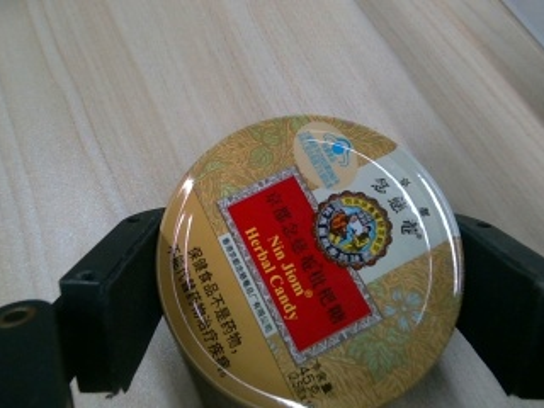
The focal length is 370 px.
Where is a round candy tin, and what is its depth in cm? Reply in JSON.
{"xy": [311, 264], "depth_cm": 7.2}
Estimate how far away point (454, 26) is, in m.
0.131
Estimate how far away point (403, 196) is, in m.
0.076
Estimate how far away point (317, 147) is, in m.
0.079
